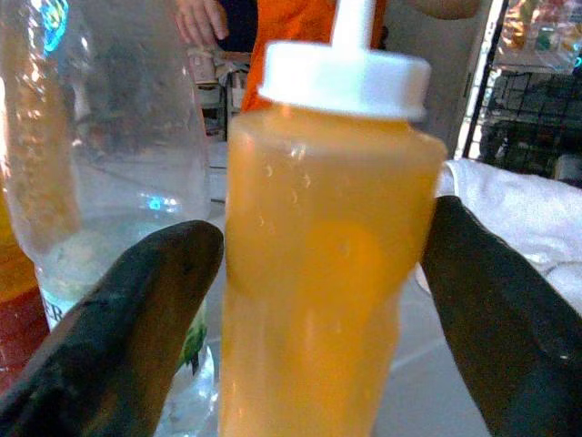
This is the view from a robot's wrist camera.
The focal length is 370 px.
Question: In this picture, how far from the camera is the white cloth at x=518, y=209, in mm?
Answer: about 337 mm

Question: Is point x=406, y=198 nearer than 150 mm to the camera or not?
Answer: yes

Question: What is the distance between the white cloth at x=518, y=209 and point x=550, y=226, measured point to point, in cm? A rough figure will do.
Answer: about 3 cm

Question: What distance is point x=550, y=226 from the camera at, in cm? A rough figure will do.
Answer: about 32 cm

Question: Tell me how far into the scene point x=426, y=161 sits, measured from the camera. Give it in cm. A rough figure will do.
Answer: about 7 cm

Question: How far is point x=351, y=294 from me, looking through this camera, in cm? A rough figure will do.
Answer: about 8 cm

